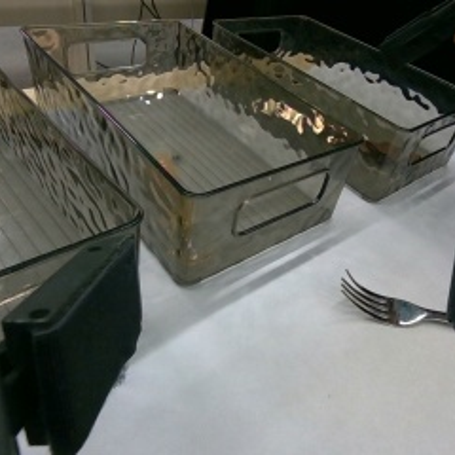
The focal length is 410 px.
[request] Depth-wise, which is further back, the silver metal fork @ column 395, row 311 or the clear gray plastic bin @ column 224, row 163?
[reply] clear gray plastic bin
